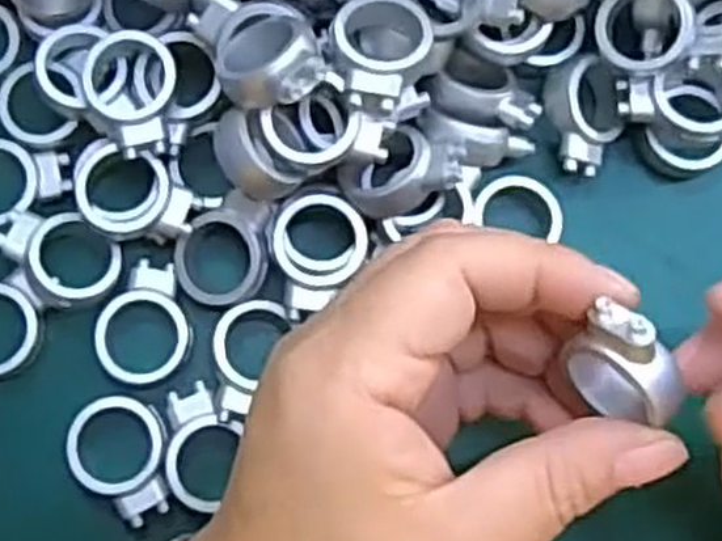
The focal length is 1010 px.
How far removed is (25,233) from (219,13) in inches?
3.16

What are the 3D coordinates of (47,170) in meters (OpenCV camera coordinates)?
(-0.089, -0.029, 0.282)

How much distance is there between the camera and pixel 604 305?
217mm

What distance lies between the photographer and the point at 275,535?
0.691ft

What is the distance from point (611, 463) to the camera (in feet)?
0.730

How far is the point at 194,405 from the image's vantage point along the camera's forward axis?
0.279 metres

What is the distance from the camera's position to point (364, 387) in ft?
0.681

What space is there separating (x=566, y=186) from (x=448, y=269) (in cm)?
10.3

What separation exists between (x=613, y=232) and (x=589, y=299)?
9.0 cm

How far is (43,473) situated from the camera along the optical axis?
278 millimetres

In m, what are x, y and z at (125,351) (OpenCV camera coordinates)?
(-0.067, 0.023, 0.285)

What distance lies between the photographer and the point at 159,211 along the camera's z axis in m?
0.272

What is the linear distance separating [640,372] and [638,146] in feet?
0.347

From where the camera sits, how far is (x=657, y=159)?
0.302 metres

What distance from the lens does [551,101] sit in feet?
0.951

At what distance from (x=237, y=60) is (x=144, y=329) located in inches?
3.25

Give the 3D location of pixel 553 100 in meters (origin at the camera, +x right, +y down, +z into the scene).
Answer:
(0.054, -0.049, 0.289)
